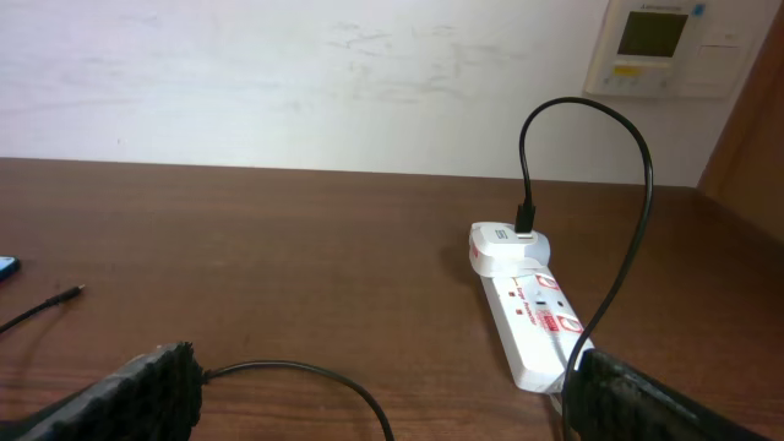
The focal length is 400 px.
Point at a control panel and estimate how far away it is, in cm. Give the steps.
Pixel: (655, 43)
Edges: (595, 48), (697, 48)
Apparent size = 697 − 595 = 102 px
Actual size ≈ 13.9 cm
Depth = focal length × actual size ÷ apparent size = 400 × 13.9 ÷ 102 = 54.5 cm
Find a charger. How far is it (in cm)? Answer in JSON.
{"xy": [308, 369], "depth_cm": 29.5}
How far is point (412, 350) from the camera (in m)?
0.319
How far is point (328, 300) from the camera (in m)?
0.364
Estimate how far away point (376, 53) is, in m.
0.540
